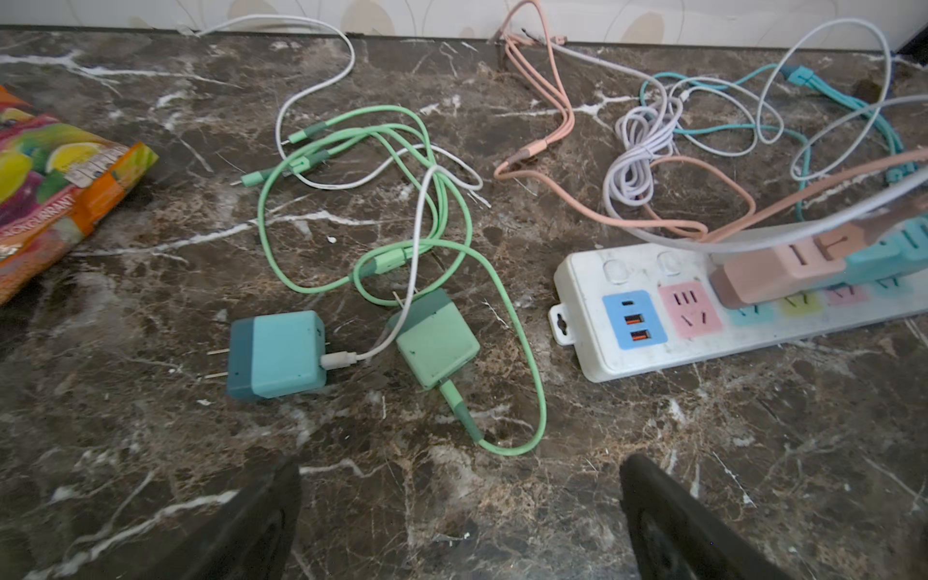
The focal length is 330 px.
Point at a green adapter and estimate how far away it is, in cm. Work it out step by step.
Location: (436, 341)
Edge pixels: (423, 386), (478, 351)
Apparent size = √((478 − 423)² + (386 − 351)²) = 65 px
Physical size ≈ 3.7 cm
Depth = focal length × physical size / apparent size = 330 × 3.7 / 65 = 18.8 cm
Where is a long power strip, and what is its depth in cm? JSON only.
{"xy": [639, 315], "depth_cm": 20.9}
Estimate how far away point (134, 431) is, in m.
0.180
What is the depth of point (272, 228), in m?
0.237
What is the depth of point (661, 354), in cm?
19.9
